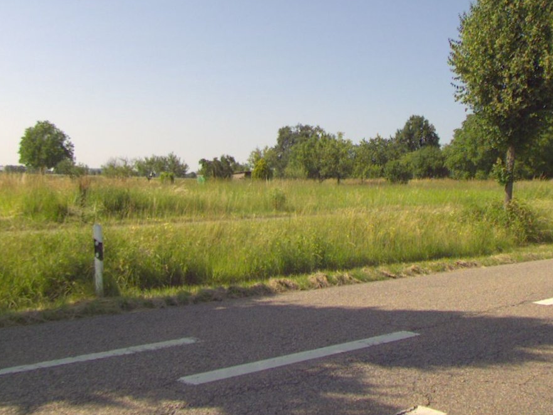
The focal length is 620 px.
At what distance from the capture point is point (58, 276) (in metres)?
9.91

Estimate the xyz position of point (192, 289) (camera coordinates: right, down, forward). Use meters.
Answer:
(-1.29, 1.20, 9.55)

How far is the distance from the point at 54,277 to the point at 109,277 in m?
1.61

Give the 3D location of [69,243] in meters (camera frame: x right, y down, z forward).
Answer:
(-3.38, 0.57, 10.17)

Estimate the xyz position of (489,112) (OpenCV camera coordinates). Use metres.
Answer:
(6.81, -2.93, 19.97)

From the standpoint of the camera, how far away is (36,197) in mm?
15710

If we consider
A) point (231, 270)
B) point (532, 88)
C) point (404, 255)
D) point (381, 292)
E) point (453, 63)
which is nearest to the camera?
point (381, 292)

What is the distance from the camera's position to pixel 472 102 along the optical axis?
2013cm

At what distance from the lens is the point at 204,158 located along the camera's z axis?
2918 inches

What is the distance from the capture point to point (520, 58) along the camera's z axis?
18528 millimetres

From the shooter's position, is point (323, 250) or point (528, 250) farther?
point (528, 250)

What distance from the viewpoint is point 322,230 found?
1436 centimetres

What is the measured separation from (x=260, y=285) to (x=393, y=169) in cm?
5131

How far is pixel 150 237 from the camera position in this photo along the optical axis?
1157 cm

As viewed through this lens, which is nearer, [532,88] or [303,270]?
[303,270]

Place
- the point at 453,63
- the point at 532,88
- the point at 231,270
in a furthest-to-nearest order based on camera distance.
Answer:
the point at 453,63
the point at 532,88
the point at 231,270

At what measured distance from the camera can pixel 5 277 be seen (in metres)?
9.41

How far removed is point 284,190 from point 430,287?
11.2m

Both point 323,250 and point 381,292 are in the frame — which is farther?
point 323,250

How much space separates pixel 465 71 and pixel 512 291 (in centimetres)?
1158

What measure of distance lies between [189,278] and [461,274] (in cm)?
528

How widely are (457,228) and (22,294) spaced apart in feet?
42.1

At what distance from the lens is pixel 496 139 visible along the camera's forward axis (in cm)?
2067
